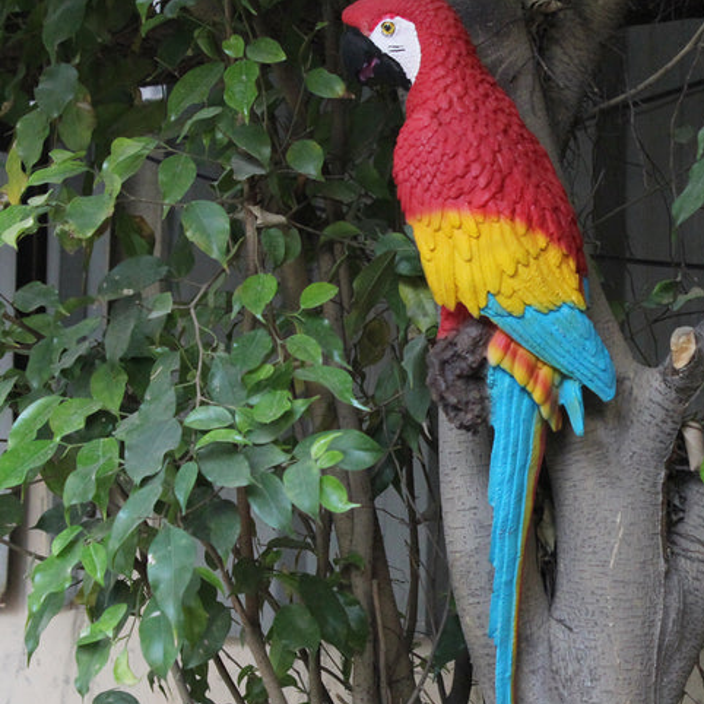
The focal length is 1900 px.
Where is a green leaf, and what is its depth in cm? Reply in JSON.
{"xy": [171, 571], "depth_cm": 122.9}
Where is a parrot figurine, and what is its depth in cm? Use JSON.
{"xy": [488, 279], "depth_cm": 127.5}
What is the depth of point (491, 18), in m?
1.362
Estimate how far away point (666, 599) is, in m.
1.343
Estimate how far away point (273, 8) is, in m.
1.535
